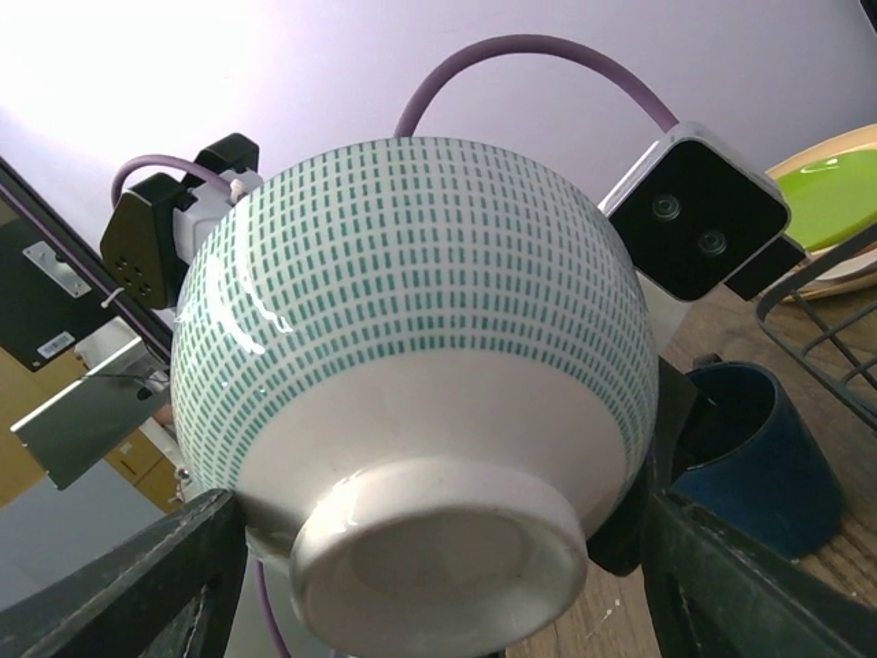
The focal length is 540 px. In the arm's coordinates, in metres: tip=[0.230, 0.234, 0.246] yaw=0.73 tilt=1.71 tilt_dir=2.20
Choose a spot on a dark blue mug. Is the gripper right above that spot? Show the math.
Dark blue mug: pixel (747, 458)
Where the gripper would land: (444, 522)
Offset right in the picture: about 0.077 m
Offset up in the picture: about 0.161 m
Picture right, in the arm's axes = (cos(yaw), sin(yaw)) = (cos(0.73), sin(0.73)) = (0.745, 0.667)
Picture up, in the arm's axes = (-sin(yaw), cos(yaw)) = (-0.667, 0.745)
Move = offset right * picture right + offset up * picture up = 0.077 * (0.745, 0.667) + 0.161 * (-0.667, 0.745) = (-0.050, 0.171) m
Target = tip + move = (0.230, 0.234) + (-0.050, 0.171) = (0.180, 0.405) m
Length of the move = sqrt((-0.050)^2 + 0.171^2) = 0.178 m
Lined up (within 0.02 m)? 0.178 >= 0.02, so no
